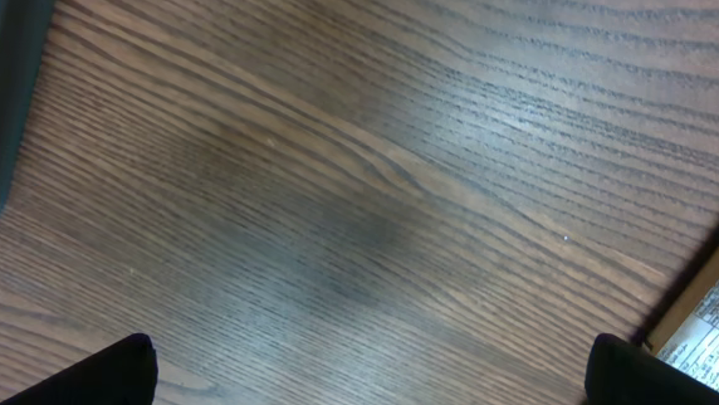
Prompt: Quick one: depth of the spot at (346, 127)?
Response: 18.9 centimetres

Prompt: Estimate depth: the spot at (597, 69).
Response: 17.8 centimetres

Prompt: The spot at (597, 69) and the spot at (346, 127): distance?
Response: 11.4 centimetres

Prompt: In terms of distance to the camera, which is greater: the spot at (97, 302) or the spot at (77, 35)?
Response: the spot at (97, 302)

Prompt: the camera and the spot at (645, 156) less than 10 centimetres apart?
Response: no

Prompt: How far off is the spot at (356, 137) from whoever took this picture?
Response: 19.0 centimetres

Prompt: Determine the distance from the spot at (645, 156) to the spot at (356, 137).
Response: 13.4 centimetres

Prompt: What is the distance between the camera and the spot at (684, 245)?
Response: 19.4 centimetres

